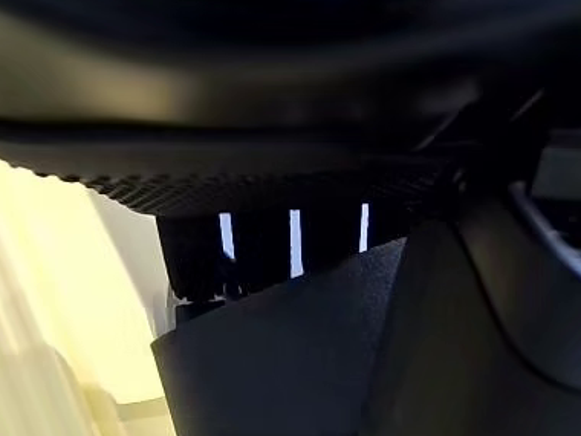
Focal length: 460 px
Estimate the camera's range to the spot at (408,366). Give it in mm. 84 mm.
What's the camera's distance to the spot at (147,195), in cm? Roughly 8.6 cm from the viewpoint.
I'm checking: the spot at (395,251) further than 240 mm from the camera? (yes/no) No.
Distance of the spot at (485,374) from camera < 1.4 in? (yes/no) No.
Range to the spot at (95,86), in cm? The spot at (95,86) sits about 6.1 cm away.
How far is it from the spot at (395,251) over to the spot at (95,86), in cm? 6.7 cm
